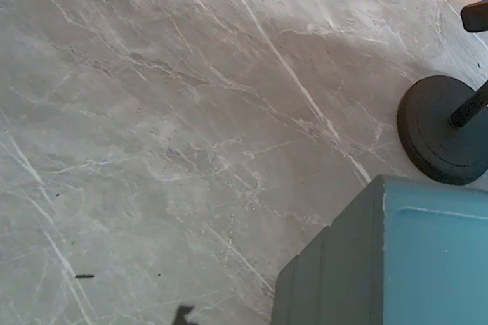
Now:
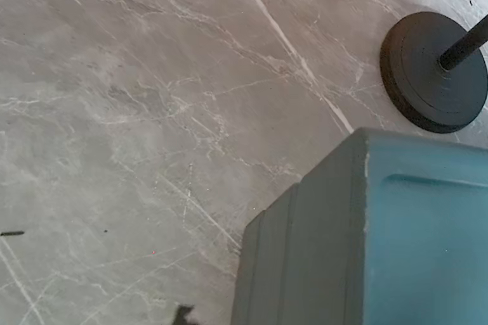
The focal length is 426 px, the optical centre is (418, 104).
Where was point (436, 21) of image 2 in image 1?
[446, 84]
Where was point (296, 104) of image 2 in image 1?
[323, 161]
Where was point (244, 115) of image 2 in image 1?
[278, 171]
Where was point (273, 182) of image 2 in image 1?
[302, 231]
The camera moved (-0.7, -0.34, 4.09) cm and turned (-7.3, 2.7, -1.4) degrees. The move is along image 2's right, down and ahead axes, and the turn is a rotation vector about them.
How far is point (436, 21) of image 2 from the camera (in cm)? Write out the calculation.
Match in image 1: (446, 84)
Lens distortion: small, but non-square pixels can throw off triangulation
Depth: about 41.7 cm
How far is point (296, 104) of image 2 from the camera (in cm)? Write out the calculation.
Match in image 1: (323, 161)
Lens distortion: small
Without the rotation = (323, 161) rotated by (7.3, -2.7, 1.4) degrees = (302, 104)
Disparity in x = 302 - 296 = 6 px, too small to triangulate
Depth: about 33.8 cm
